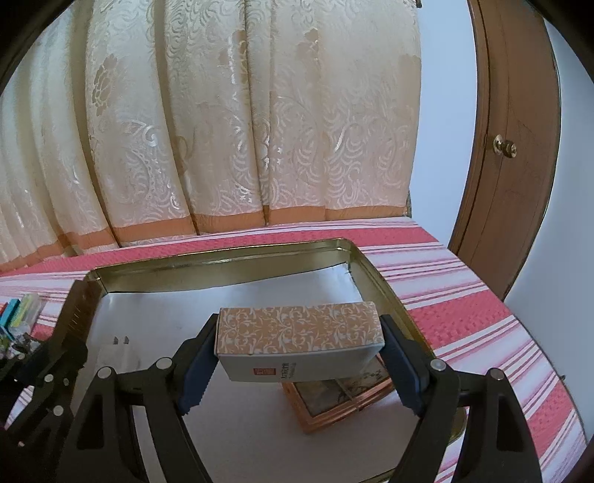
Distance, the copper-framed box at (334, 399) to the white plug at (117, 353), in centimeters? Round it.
17 cm
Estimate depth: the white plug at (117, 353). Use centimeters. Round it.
12 cm
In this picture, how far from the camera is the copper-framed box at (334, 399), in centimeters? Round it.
12 cm
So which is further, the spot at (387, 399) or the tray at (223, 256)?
The tray at (223, 256)
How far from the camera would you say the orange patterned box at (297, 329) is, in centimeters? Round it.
10 cm
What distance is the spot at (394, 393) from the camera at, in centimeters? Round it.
13 cm
